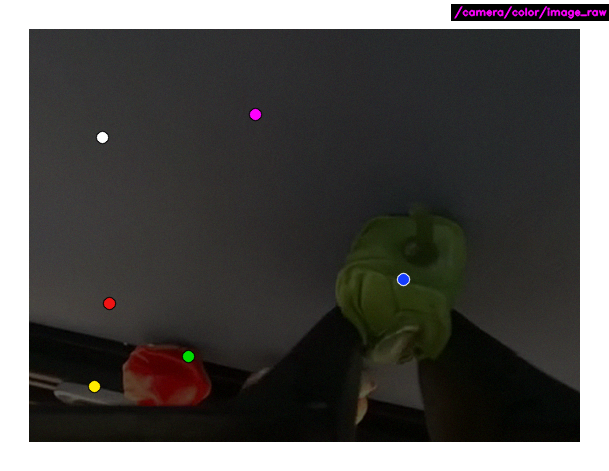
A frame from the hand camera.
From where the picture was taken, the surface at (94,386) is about 0.166 meters away.
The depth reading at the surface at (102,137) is 0.091 meters.
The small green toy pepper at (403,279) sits 0.083 meters from the camera.
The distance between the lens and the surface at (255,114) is 0.078 meters.
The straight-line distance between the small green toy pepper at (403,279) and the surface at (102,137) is 0.064 meters.
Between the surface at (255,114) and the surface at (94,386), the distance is 0.133 meters.
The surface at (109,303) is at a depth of 0.148 meters.
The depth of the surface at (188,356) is 0.144 meters.
